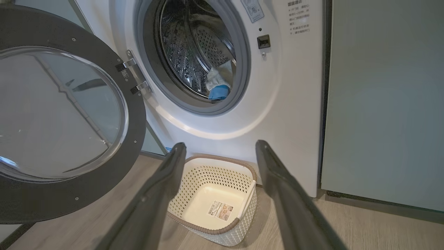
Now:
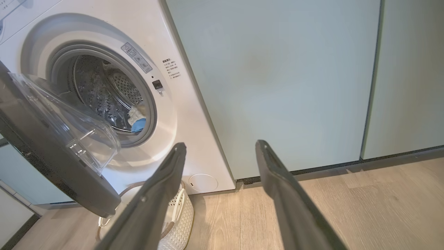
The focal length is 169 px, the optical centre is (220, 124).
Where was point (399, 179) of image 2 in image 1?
out of view
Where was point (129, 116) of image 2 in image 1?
[207, 79]
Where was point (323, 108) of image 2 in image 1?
out of view
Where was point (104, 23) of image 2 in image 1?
out of view
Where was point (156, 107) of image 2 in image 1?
[250, 74]
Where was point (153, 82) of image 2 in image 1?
[258, 38]
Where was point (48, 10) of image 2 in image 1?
out of view
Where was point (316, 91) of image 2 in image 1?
out of view
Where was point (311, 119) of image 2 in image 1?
out of view
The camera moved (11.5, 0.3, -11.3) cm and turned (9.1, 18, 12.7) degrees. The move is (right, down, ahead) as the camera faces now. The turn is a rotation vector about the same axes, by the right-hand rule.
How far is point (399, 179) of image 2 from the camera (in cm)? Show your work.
In image 1: out of view, so can't triangulate
Estimated depth: about 51.8 cm
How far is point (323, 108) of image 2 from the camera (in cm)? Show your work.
In image 1: out of view, so can't triangulate
Estimated depth: about 43.7 cm
